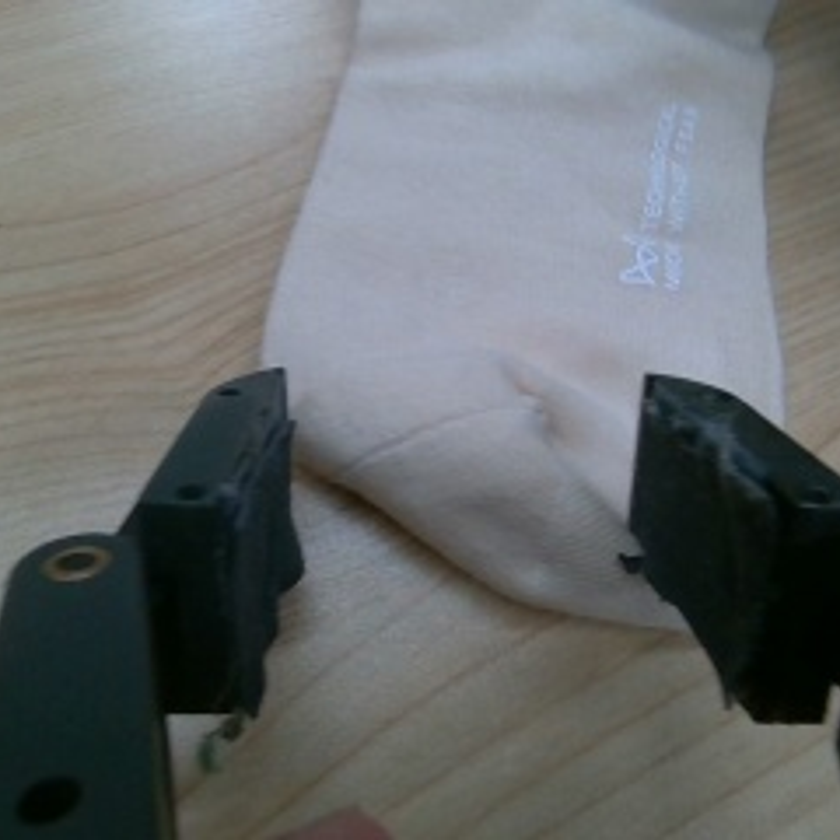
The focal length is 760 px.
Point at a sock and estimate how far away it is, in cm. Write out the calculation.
Position in the image: (526, 257)
Edges: (271, 313), (771, 313)
Size in the image = 771 - 271 = 500 px
Actual size ~ 8.8 cm
Depth = focal length * actual size / size in the image = 760 * 8.8 / 500 = 13.4 cm
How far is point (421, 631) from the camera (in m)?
0.109
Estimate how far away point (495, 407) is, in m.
0.098
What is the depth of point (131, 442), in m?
0.117
